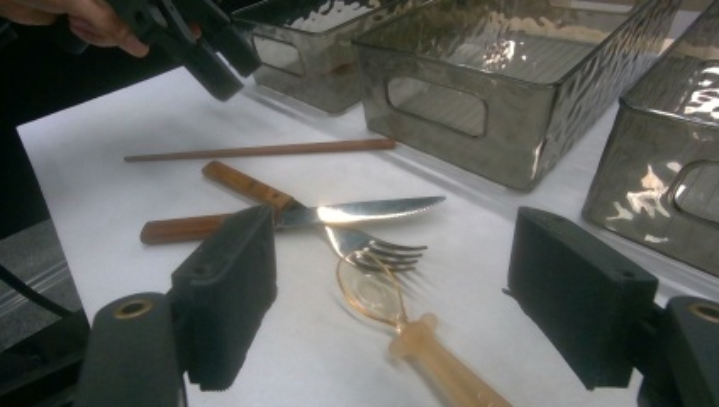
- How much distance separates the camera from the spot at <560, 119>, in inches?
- Around 8.5 inches.
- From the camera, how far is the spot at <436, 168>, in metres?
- Around 0.272 metres.
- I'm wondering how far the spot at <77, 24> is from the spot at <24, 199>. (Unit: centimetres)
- Around 111.6 centimetres.
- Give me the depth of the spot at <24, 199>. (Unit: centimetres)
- Around 106.8 centimetres.
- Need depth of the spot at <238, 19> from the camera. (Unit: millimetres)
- Around 374 millimetres.
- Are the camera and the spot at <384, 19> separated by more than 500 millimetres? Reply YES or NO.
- NO.
